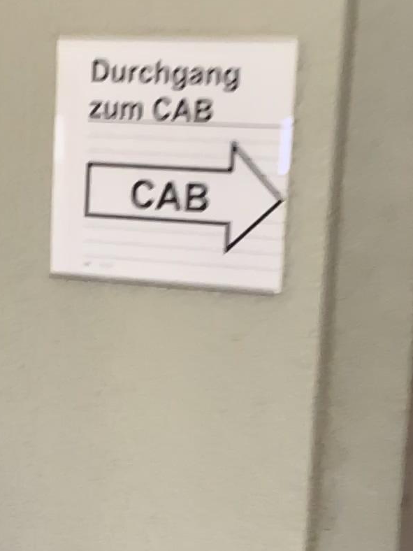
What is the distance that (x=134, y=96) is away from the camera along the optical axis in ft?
3.20

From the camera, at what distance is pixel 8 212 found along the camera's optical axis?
1.02 meters

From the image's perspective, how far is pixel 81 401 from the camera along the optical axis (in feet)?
3.32

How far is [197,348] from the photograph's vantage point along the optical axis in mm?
979

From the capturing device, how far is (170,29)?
97 centimetres

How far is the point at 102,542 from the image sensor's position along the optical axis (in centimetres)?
101

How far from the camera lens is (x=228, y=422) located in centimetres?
98

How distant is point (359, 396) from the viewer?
0.91 meters

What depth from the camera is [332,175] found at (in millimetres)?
937

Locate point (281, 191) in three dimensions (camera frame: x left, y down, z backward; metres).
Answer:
(-0.06, -0.07, -0.94)
